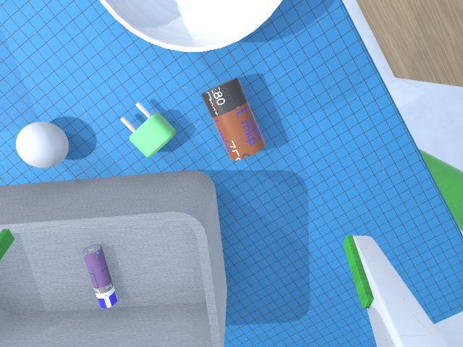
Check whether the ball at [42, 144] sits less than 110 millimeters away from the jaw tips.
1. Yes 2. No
2.
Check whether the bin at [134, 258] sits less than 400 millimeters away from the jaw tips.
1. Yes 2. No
1.
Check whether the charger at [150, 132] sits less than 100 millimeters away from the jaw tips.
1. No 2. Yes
1.
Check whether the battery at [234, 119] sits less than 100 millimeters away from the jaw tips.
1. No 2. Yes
1.
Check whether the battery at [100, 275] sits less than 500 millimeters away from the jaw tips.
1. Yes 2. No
1.
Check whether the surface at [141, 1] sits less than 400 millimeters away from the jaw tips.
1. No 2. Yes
2.
